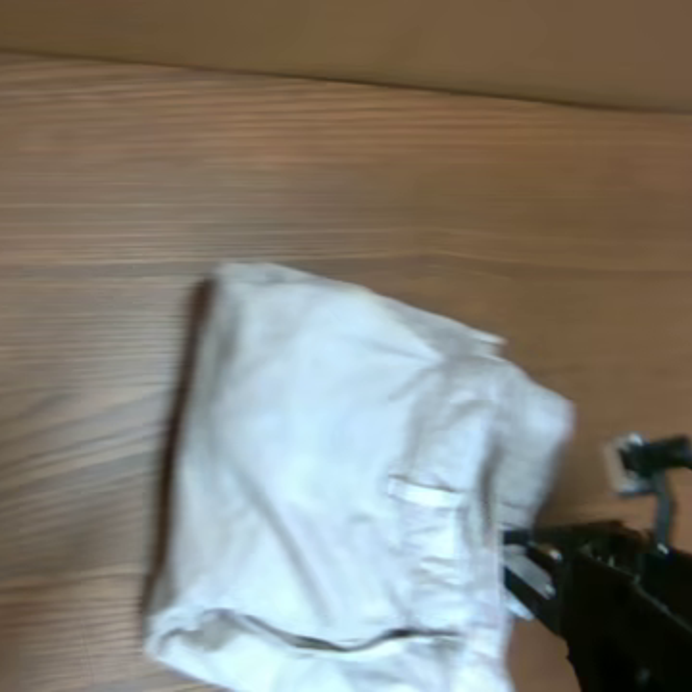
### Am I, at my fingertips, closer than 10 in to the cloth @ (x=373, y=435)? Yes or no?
no

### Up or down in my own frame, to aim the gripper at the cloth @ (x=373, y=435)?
down

